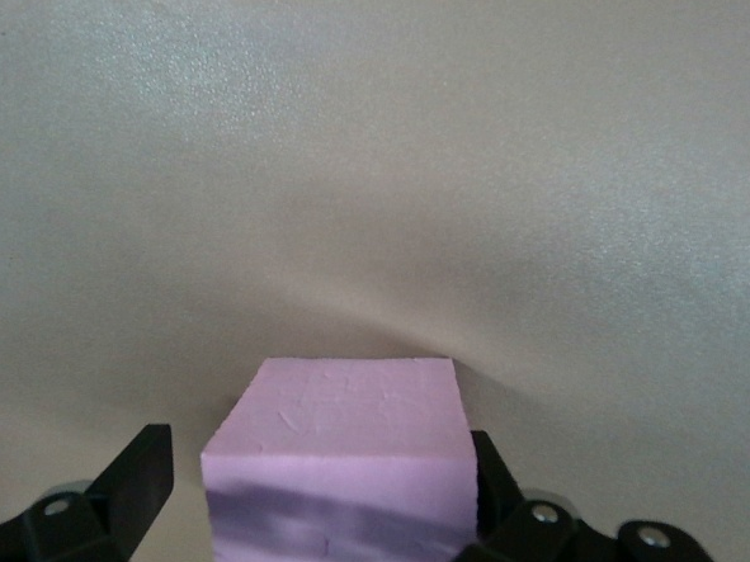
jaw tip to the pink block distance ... 0.06 m
